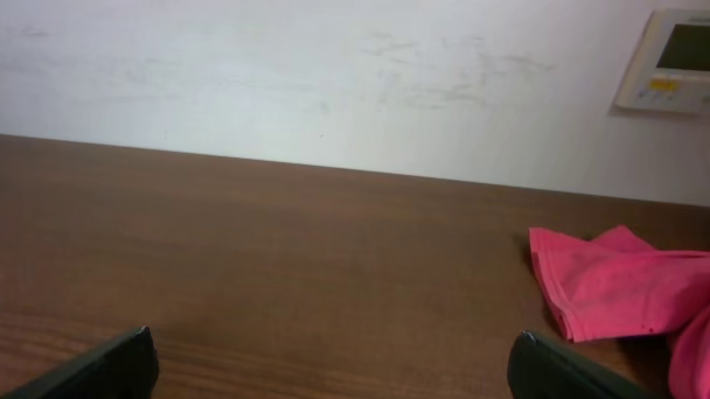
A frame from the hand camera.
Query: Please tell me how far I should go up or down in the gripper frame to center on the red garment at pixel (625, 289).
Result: Down 5.4in
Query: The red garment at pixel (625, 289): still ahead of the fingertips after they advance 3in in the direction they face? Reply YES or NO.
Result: YES
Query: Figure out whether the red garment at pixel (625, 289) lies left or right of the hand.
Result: Right
